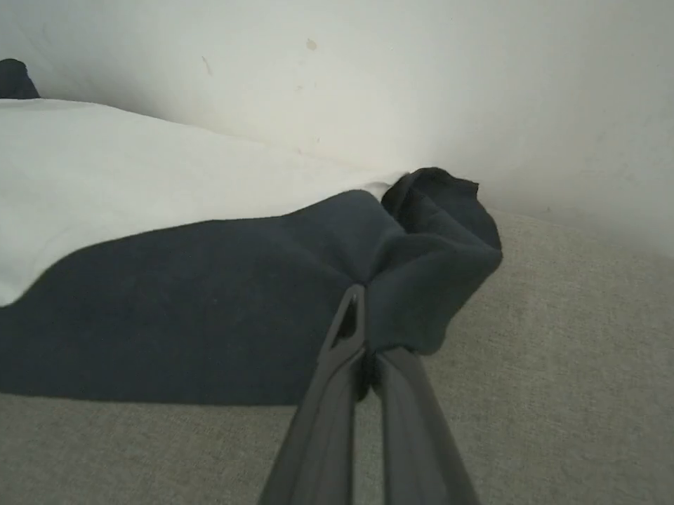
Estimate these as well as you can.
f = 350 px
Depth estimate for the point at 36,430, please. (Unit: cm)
Roughly 18.9 cm from the viewpoint.
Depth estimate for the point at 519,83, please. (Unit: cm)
Roughly 26.8 cm from the viewpoint.
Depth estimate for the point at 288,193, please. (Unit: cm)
Roughly 30.8 cm from the viewpoint.
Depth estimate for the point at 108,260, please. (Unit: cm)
Roughly 24.9 cm from the viewpoint.
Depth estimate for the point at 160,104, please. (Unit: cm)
Roughly 46.3 cm from the viewpoint.
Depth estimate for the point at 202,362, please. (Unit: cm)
Roughly 20.9 cm from the viewpoint.
